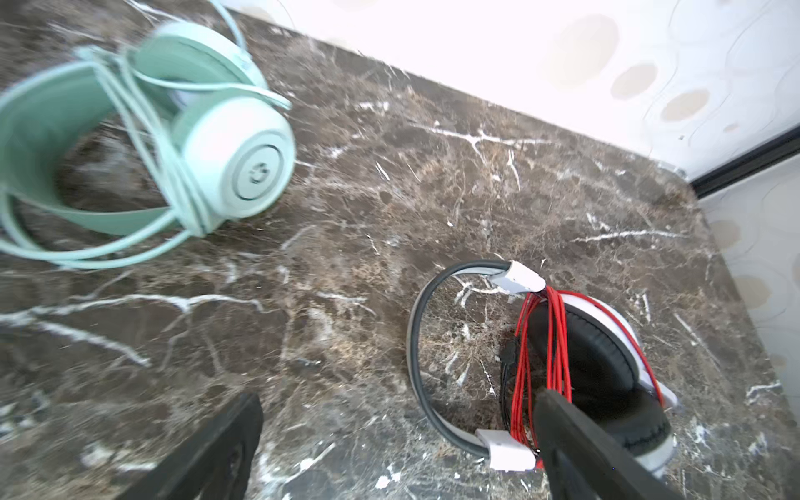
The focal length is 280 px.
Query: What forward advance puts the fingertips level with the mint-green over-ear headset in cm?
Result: 19.3 centimetres
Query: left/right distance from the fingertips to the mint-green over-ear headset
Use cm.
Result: left by 16.5 centimetres
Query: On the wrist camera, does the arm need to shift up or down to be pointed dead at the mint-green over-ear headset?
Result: up
